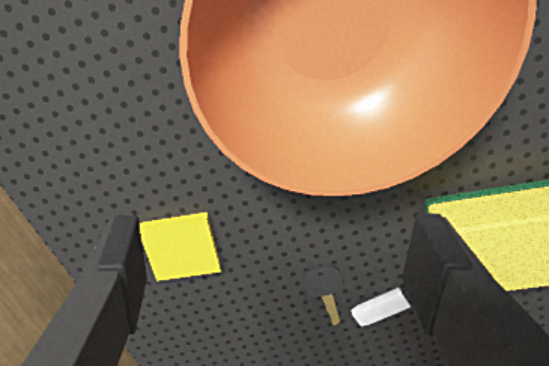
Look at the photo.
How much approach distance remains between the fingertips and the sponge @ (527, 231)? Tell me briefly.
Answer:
Still 12.5 centimeters.
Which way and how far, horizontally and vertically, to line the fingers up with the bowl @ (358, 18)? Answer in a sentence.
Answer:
Slide 5.3 centimeters right and 2.5 centimeters up.
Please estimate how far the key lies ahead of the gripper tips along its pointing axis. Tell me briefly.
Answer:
15.8 centimeters forward.
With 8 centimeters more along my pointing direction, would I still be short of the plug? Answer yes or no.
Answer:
yes
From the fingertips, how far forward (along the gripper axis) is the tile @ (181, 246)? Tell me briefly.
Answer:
15.2 centimeters more.
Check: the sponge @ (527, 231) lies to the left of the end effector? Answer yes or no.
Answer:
no
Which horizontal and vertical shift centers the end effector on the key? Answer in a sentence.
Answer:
Move 5.7 centimeters right and 16.4 centimeters down.
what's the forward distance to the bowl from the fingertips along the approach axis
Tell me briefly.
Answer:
15.4 centimeters ahead.
